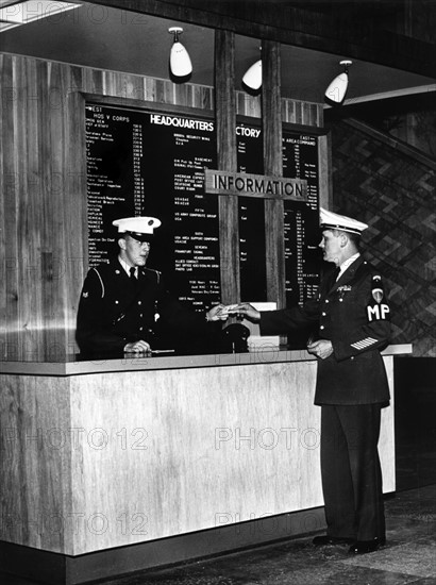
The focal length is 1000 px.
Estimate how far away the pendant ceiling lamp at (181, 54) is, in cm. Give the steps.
Edges: (178, 26), (181, 81)
Actual span ≈ 32.2 cm
Apparent span = √((181 - 178)² + (81 - 26)²) = 55 px
Distance from the camera = focal length · actual span / apparent span = 1000 · 32.2 / 55 = 585.5 cm
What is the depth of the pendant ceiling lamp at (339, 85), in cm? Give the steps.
Edges: (345, 59), (331, 105)
Actual span ≈ 32.5 cm
Apparent span = √((345 - 331)² + (105 - 59)²) = 48 px
Distance from the camera = focal length · actual span / apparent span = 1000 · 32.5 / 48 = 677.1 cm
